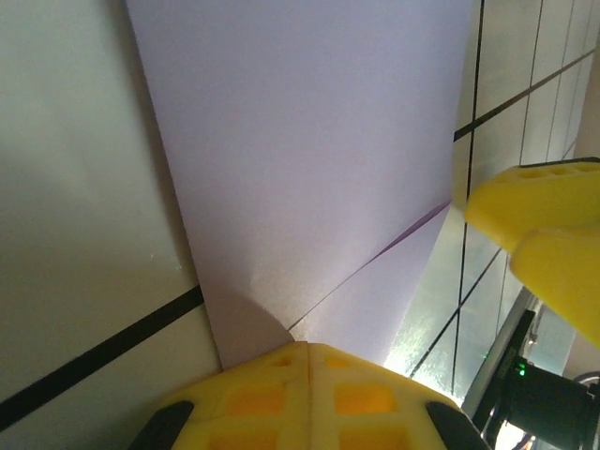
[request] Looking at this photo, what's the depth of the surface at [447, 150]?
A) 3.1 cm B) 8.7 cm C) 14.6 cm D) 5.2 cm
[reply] C) 14.6 cm
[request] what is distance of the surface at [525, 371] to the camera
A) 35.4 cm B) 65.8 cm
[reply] A) 35.4 cm
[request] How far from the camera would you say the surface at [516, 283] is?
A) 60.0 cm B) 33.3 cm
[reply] B) 33.3 cm
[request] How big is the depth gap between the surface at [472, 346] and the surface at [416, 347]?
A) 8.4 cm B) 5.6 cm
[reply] A) 8.4 cm
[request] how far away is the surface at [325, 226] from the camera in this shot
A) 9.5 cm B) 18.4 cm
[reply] A) 9.5 cm
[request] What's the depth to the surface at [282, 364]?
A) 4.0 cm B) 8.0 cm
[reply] B) 8.0 cm
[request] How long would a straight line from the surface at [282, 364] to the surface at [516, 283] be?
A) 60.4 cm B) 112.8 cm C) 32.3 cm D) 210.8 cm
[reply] C) 32.3 cm
